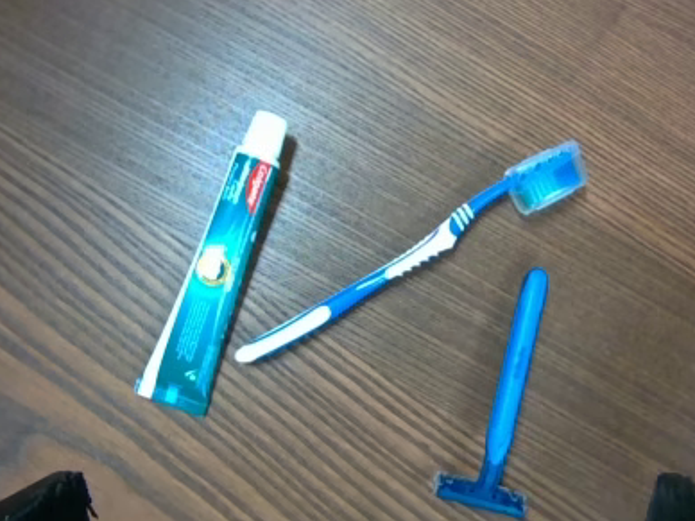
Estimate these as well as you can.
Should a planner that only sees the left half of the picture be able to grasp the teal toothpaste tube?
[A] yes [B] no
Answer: [A]
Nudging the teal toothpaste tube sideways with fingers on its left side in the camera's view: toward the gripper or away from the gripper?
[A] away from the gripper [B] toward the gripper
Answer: [B]
